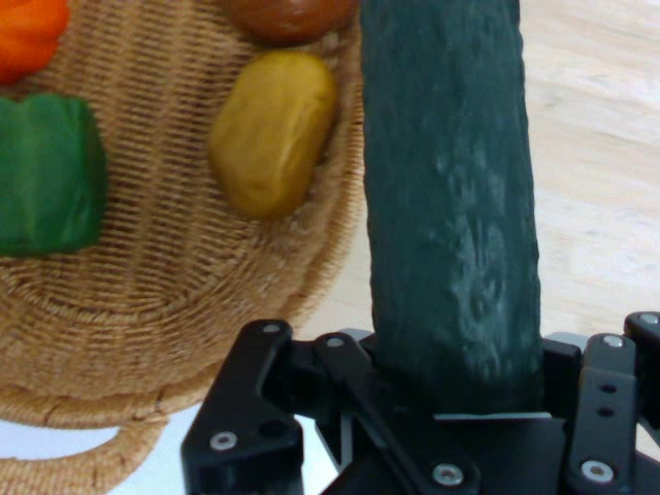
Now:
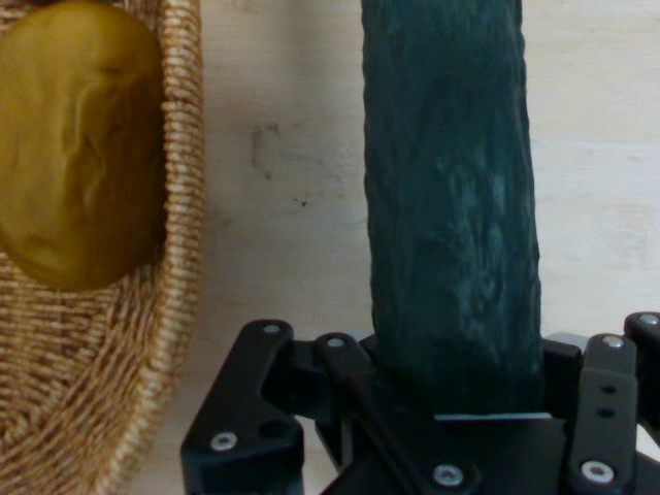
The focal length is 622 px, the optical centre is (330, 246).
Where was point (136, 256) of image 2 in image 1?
[297, 206]
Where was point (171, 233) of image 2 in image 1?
[353, 196]
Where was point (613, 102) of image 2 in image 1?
[563, 177]
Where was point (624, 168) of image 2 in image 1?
[563, 215]
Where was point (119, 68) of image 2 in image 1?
[326, 99]
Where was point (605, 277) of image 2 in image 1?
[543, 275]
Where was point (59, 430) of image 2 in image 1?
[207, 307]
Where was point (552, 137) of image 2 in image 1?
hidden
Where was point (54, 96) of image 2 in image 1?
[290, 107]
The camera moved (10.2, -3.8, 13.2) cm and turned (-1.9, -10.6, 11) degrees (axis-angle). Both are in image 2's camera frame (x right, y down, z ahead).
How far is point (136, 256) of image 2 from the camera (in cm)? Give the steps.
In image 1: (297, 206)
Lens distortion: small
Corrected for the turn = (297, 206) rotated by (1.9, 10.6, -11) degrees = (403, 181)
Shift in x = 403 - 136 = 267 px
Pixels from centre = 403 - 330 = 73 px
Depth = (focal length * move right - pixels from centre * move ahead) / shift = (622 * 10.2 - 73 * 13.2) / 267 = (6344.4 - 963.6) / 267 = 5380.8 / 267 = 20.2 cm
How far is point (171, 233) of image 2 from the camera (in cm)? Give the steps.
In image 1: (353, 196)
Lens distortion: small
Corrected for the turn = (353, 196) rotated by (1.9, 10.6, -11) degrees = (458, 159)
Shift in x = 458 - 171 = 287 px
Pixels from centre = 458 - 330 = 128 px
Depth = (focal length * move right - pixels from centre * move ahead) / shift = (622 * 10.2 - 128 * 13.2) / 287 = (6344.4 - 1689.6) / 287 = 4654.8 / 287 = 16.2 cm
